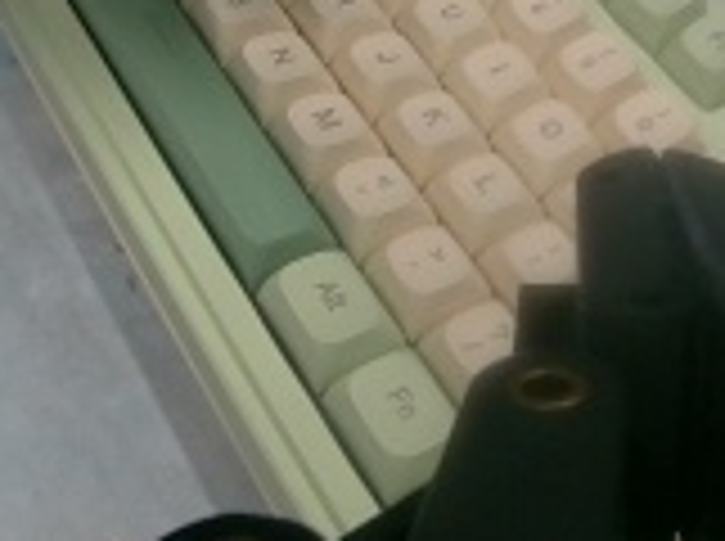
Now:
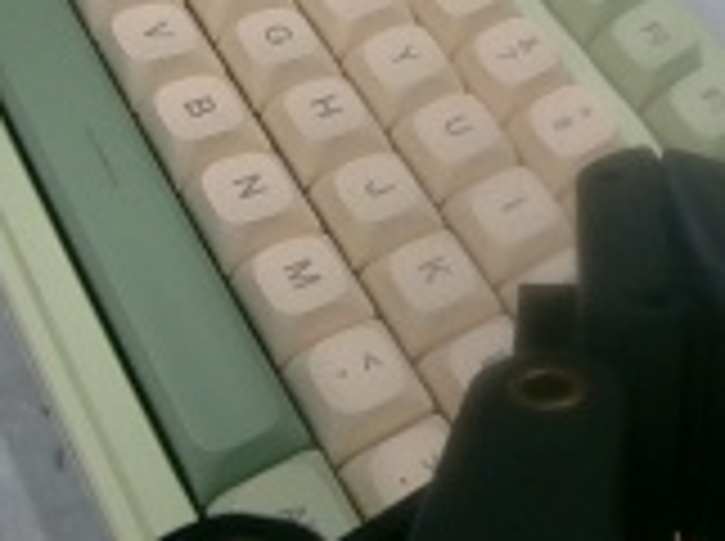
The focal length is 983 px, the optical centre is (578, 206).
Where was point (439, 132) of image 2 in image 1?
[436, 17]
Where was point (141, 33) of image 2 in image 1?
out of view
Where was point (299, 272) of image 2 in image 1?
[324, 117]
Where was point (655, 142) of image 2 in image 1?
[618, 26]
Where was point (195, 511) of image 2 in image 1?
[248, 294]
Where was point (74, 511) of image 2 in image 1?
[145, 320]
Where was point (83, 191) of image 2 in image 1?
[147, 60]
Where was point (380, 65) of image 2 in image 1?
out of view
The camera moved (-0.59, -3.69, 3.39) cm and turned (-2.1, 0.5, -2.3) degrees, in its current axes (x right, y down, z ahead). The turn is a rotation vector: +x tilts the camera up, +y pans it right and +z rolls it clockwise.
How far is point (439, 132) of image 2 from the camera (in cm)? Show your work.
In image 1: (436, 17)
Lens distortion: small
Corrected for the turn = (436, 17) rotated by (2.1, -0.5, 2.3) degrees = (435, -27)
Parallax in y = -27 - 132 = -159 px
Pixels from centre = -27 - 206 = -233 px
Depth = (focal length × move down - pixels from centre × move ahead) / parallax = (983 × (-3.69) - (-233) × 3.39) / (-159) = (-3627.27 - (-789.87)) / (-159) = -2837.4 / (-159) = 17.8 cm
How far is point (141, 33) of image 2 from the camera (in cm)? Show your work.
In image 1: out of view, so can't triangulate
Estimated depth ≈ 17.5 cm
